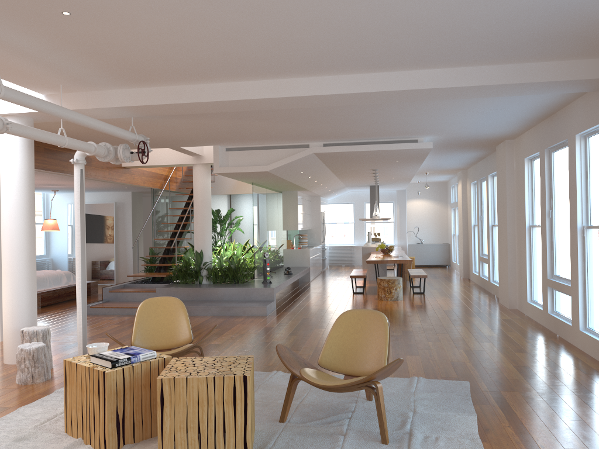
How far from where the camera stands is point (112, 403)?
3.23 meters

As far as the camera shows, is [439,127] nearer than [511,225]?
Yes

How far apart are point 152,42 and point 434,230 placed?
46.6 ft

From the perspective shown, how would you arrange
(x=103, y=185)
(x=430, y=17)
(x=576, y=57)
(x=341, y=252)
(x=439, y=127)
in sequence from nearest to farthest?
(x=430, y=17) → (x=576, y=57) → (x=439, y=127) → (x=103, y=185) → (x=341, y=252)

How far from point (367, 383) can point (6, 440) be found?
2.44 m

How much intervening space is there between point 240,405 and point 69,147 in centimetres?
328

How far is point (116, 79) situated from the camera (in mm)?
4839

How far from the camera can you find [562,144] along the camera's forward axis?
6230 mm

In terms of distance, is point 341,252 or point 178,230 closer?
point 178,230

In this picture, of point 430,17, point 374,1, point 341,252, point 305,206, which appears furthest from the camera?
point 341,252

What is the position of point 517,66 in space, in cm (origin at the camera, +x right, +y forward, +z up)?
(193, 459, 139)

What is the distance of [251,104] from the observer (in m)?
5.19

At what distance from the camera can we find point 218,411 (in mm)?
3072

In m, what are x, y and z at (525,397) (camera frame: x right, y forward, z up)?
(1.79, 4.12, -1.38)

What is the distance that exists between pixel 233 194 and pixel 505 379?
10.2 meters

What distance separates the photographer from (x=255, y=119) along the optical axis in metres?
6.32

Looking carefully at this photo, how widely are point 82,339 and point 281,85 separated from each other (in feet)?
11.1

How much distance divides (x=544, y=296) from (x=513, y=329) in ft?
2.08

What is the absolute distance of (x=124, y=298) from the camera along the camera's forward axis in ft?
29.8

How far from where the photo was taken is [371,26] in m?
3.66

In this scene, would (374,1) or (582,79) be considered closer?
(374,1)

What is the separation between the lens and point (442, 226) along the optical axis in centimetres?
1684

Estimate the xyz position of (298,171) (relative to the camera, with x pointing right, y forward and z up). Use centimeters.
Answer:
(-3, 923, 95)
